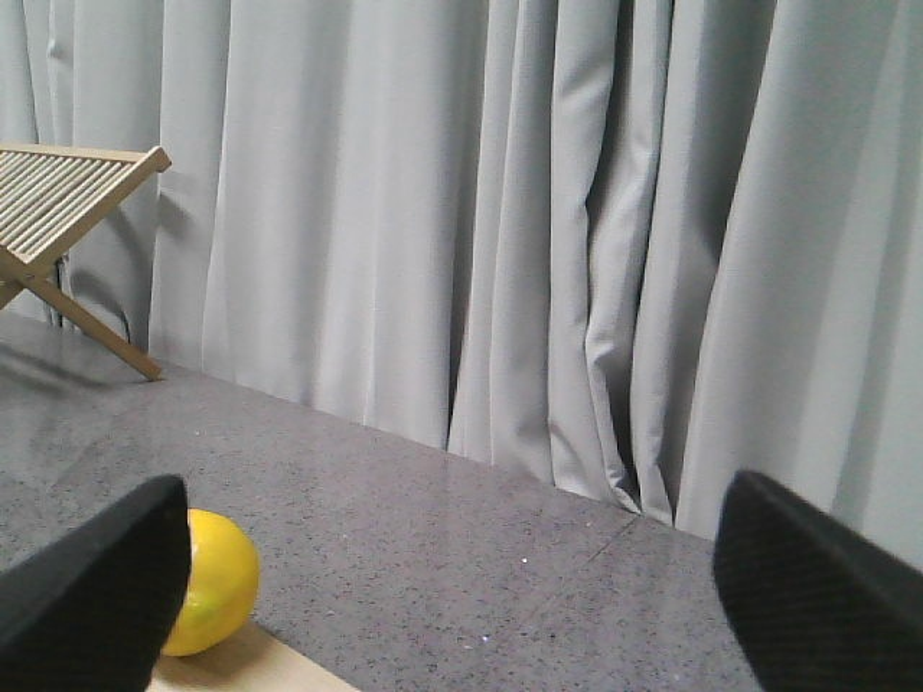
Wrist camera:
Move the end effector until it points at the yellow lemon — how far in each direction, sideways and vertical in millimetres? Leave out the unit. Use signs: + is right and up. -108, -150
